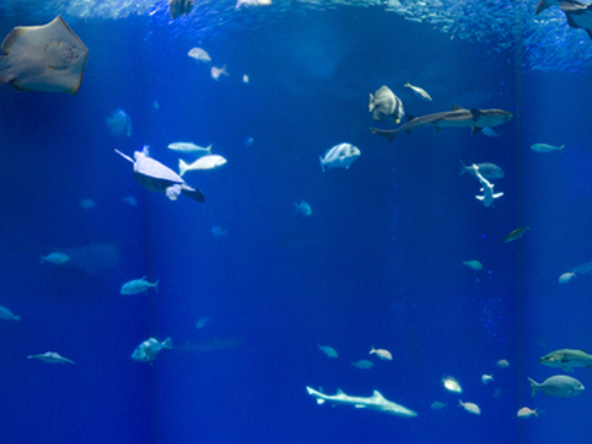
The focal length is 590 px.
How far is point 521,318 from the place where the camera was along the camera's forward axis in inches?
429

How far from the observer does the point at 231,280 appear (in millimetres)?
11959

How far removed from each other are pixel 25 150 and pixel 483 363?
359 inches

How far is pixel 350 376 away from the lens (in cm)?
1266

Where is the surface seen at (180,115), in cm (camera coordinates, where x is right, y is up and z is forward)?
(-209, 198, 1101)

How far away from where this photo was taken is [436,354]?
11890 mm

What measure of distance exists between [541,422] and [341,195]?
5.83 m

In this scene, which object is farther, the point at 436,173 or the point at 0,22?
the point at 436,173

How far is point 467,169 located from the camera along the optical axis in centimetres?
643

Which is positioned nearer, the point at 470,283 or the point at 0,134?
the point at 0,134

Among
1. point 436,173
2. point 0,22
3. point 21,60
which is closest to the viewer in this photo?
point 21,60

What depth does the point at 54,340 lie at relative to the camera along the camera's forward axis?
10892 mm

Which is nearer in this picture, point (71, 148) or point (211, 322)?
point (71, 148)

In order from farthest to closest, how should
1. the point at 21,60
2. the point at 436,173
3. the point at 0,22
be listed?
the point at 436,173
the point at 0,22
the point at 21,60

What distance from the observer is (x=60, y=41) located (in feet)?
13.3

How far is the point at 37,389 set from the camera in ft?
35.4

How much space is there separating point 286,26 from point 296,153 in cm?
241

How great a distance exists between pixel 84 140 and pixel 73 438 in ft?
17.4

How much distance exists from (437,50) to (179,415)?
856cm

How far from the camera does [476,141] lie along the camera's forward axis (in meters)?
10.5

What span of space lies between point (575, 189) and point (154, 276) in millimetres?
7672

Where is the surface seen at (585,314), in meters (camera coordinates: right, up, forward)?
(5.17, -1.63, 10.31)

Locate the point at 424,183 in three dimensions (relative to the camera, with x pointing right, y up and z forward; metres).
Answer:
(2.44, 0.74, 11.02)
